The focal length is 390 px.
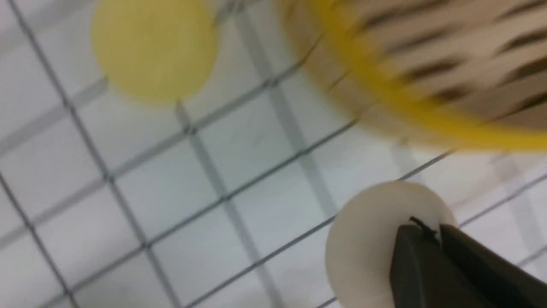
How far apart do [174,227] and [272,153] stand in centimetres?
6.5

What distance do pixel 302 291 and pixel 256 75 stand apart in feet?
0.389

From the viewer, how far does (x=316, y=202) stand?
207 mm

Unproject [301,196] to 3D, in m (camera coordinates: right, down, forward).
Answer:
(0.014, 0.020, 0.206)

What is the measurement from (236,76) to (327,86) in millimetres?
46

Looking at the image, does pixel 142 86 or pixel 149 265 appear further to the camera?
pixel 149 265

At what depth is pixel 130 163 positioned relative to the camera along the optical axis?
198mm

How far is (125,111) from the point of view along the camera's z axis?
194 millimetres

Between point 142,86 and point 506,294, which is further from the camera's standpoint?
point 142,86

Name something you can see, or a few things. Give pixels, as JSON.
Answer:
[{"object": "steamer basket", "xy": [410, 111]}, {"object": "off-white bun", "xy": [367, 239]}]

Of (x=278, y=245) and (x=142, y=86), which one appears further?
(x=278, y=245)

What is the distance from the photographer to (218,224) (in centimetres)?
20.6

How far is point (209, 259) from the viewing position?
20.8 centimetres

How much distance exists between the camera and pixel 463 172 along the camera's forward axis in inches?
8.25

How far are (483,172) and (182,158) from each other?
0.161 m

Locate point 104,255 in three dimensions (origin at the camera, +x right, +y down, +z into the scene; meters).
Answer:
(-0.090, 0.051, 0.204)

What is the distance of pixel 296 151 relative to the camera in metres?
0.203

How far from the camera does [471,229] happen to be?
0.699ft
